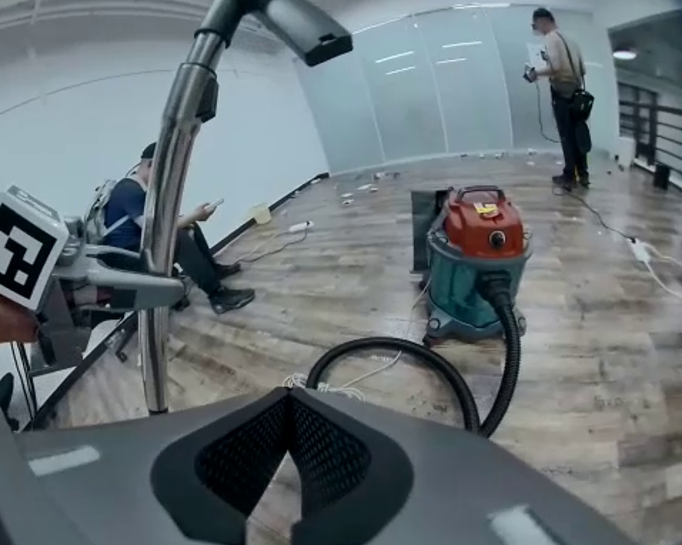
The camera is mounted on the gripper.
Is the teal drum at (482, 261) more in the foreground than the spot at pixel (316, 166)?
yes
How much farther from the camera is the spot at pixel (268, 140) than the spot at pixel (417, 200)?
approximately 6.5ft
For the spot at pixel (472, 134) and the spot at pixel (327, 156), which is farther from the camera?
the spot at pixel (327, 156)
